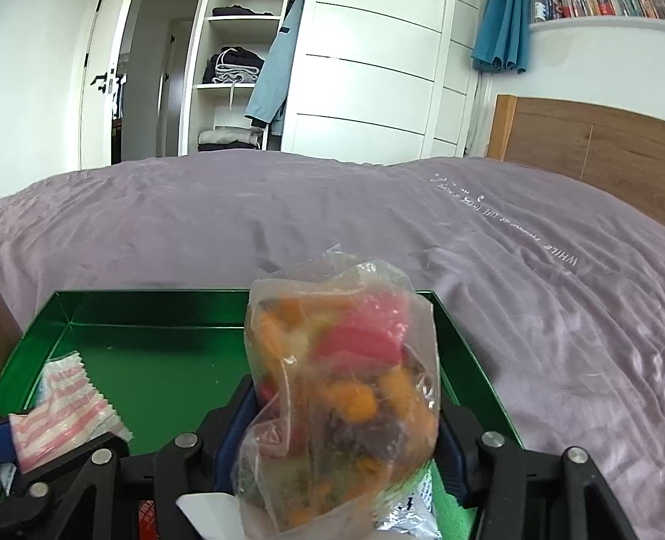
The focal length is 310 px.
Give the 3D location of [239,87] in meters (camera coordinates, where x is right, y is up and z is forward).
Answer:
(-0.396, 0.786, 1.113)

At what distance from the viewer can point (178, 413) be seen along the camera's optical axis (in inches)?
5.19

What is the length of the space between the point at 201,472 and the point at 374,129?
1.370 m

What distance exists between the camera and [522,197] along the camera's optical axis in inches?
20.82

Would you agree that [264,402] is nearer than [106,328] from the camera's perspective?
Yes

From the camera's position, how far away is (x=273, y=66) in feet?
3.451

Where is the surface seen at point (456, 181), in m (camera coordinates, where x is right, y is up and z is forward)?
(0.307, 0.226, 0.707)

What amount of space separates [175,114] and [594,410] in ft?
11.079

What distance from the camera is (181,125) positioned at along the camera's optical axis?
1065mm

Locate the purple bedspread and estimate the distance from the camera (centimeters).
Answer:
[574, 315], 23.4 centimeters

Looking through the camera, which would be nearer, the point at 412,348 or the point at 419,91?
the point at 412,348

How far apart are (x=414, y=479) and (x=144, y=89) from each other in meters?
3.261

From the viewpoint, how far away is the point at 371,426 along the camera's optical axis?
0.229 ft

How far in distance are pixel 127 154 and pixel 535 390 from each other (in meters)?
3.300

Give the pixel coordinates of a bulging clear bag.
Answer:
(343, 390)

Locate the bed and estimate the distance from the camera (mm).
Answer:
(549, 285), 285 mm

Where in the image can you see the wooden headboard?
(624, 155)

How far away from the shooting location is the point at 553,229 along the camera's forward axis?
38.9cm

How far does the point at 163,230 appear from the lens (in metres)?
0.292

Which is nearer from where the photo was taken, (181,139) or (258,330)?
(258,330)

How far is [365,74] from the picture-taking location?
1.117 m
